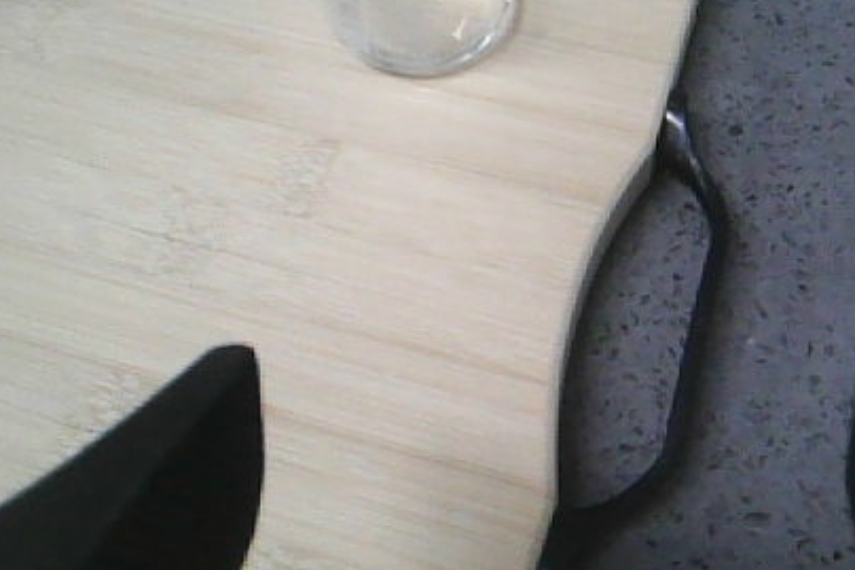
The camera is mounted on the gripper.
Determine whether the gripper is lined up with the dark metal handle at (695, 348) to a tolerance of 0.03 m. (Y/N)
N
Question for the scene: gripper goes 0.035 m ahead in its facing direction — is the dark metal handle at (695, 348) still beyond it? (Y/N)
Y
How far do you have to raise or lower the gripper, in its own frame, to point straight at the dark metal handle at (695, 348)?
down by 0.043 m
